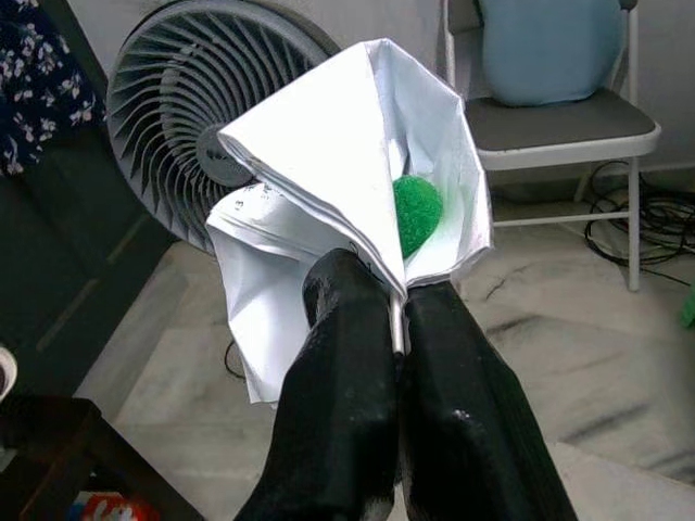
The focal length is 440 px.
Can you tell how far the crumpled white paper at pixel x=349, y=205 is from the camera, in metres? Use a full sentence. From the look of it, the crumpled white paper at pixel x=349, y=205 is 0.084 meters from the camera.
is the point at x=138, y=388 closer than 0.5 meters to the camera
Return a boolean. False
Out of the point at x=263, y=197 and the point at x=644, y=468, which is closer in? Use a full sentence. When the point at x=263, y=197 and the point at x=644, y=468 are compared by distance to the camera, the closer is the point at x=263, y=197.
